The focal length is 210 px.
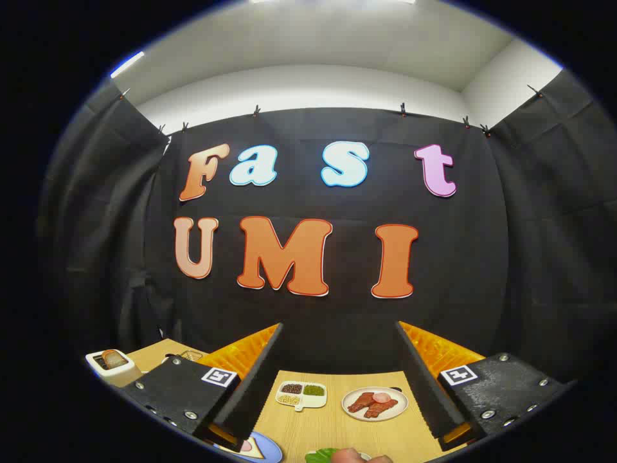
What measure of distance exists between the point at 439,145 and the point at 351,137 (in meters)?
0.423

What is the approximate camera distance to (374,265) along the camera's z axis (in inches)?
28.74

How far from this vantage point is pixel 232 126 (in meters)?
1.038

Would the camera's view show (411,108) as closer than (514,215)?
No

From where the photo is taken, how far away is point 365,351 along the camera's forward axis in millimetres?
669

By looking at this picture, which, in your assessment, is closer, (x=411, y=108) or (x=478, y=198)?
(x=478, y=198)

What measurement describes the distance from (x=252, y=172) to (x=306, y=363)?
0.975 m

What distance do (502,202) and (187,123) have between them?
200.0cm

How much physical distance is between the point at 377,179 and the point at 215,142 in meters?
0.926

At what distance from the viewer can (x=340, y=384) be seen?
1.846 ft

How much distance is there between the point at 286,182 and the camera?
2.863ft

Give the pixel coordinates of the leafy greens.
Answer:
(321, 456)

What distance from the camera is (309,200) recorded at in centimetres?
83.3

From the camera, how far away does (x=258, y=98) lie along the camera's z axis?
44.42 inches

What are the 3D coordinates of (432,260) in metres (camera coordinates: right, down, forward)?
(0.465, 0.122, 0.689)

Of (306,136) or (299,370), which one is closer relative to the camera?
(299,370)

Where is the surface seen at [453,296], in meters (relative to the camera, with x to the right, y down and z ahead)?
(0.552, 0.287, 0.638)

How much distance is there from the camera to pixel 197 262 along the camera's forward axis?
0.899 m
